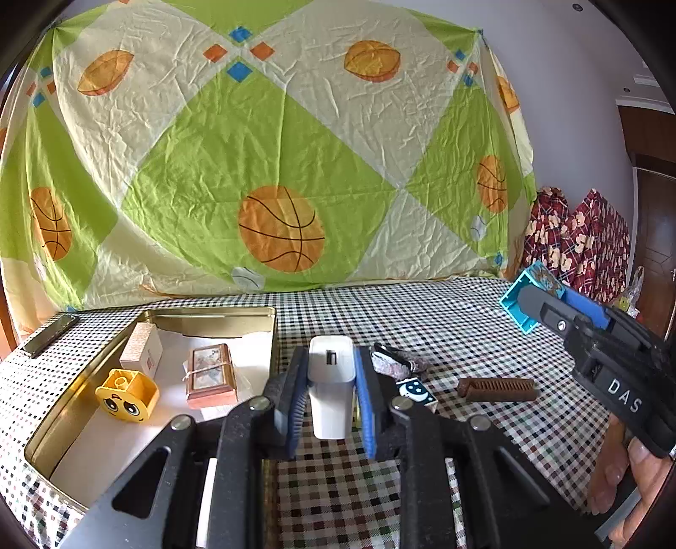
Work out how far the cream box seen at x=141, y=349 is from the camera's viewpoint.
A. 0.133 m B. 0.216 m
B.
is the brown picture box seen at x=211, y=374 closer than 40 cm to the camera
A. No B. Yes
B.
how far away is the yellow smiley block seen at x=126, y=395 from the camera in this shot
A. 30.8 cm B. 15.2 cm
B.
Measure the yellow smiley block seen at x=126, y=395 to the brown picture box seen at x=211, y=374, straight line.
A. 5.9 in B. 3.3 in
B.
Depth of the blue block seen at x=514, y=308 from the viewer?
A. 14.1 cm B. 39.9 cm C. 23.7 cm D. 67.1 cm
A.
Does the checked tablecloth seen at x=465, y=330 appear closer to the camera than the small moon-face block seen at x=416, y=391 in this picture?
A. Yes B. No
B.
